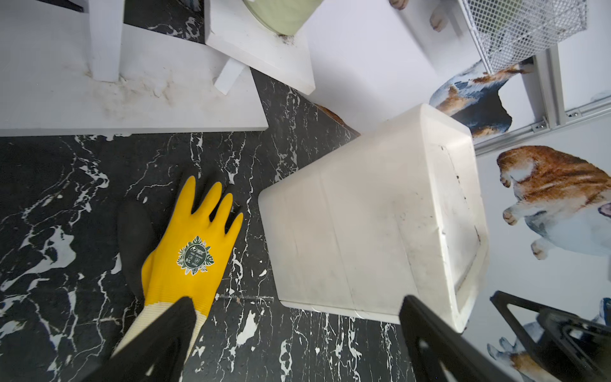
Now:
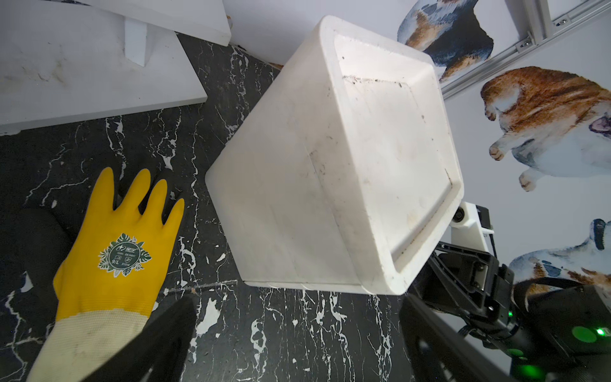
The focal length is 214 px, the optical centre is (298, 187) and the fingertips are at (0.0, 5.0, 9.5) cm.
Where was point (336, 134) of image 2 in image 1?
[423, 192]
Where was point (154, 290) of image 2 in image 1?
[212, 293]
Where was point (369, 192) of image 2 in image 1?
[445, 242]
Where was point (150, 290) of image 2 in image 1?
[210, 292]
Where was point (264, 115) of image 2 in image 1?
[348, 160]
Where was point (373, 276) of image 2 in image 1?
[440, 313]
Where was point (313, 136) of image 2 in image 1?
[399, 189]
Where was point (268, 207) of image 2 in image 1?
[331, 235]
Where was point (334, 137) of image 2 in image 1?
[420, 194]
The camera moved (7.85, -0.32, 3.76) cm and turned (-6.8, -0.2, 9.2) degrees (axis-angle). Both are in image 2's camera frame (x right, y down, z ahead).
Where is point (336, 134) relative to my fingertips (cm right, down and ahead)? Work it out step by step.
In image 1: (423, 192)
Lens distortion: small
Without the rotation = (423, 192) rotated by (6.8, 0.2, -9.2) degrees = (422, 146)
Shift in x = 422 - 336 = 86 px
Pixels from centre = 422 - 298 = 124 px
Depth = (focal length · move right - pixels from centre · move ahead) / shift = (214 · 7.85 - 124 · 3.76) / 86 = (1679.9 - 466.24) / 86 = 1213.66 / 86 = 14.1 cm
Right of the camera ≈ 2.5 cm
Down from the camera ≈ -3.3 cm
From the fingertips = (right, down, depth) - fingertips = (2.5, -3.3, 14.1) - (0.0, 5.0, 9.5) = (2.5, -8.3, 4.6) cm
If I closed now, would that point be between the fingertips? no
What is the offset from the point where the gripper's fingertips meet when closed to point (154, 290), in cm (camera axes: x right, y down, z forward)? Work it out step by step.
In image 1: (212, 293)
Lens distortion: small
Without the rotation = (212, 293) rotated by (6.8, 0.2, -9.2) degrees = (232, 274)
Shift in x = 232 - 154 = 78 px
Pixels from centre = 232 - 298 = -66 px
Depth = (focal length · move right - pixels from centre · move ahead) / shift = (214 · 7.85 - (-66) · 3.76) / 78 = (1679.9 - (-248.16)) / 78 = 1928.06 / 78 = 24.7 cm
Right of the camera ≈ -16.7 cm
Down from the camera ≈ 11.2 cm
From the fingertips = (right, down, depth) - fingertips = (-16.7, 11.2, 24.7) - (0.0, 5.0, 9.5) = (-16.7, 6.2, 15.2) cm
If I closed now, would that point be between the fingertips? no
